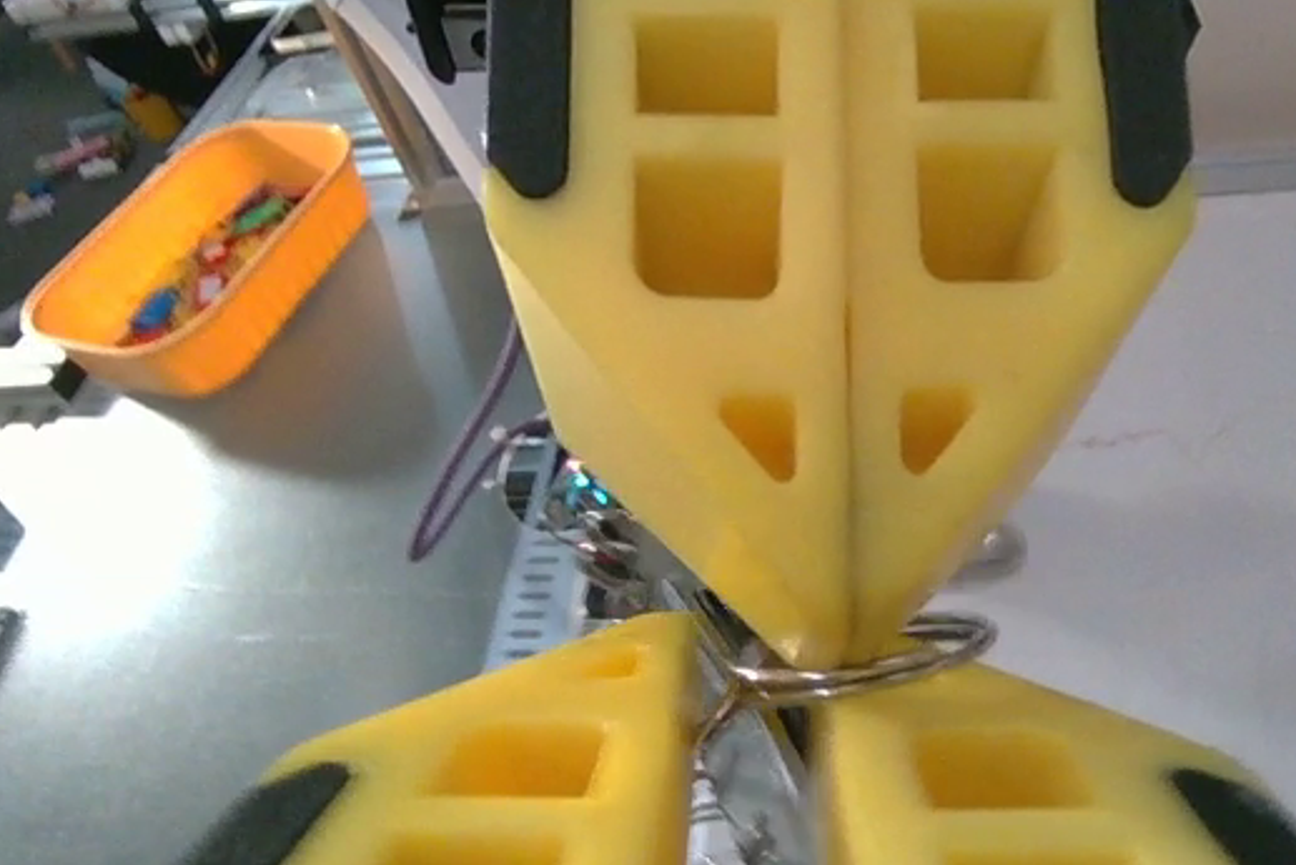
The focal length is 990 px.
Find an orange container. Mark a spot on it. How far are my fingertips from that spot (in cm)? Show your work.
Where the fingertips would meet: pixel (756, 660), depth ≈ 9.4 cm
Orange container: pixel (86, 302), depth ≈ 72.6 cm
Ahead = object depth − fingertip depth = 72.6 − 9.4 = 63.2 cm
Right of the fingertips ≈ -48.9 cm
Down from the fingertips ≈ -3.8 cm
Total distance = √(ahead² + right² + down²) = √(63.2² + (-48.9)² + (-3.8)²) = 80.0 cm
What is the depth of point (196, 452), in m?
0.657
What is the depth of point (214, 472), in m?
0.642
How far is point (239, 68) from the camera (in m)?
1.021
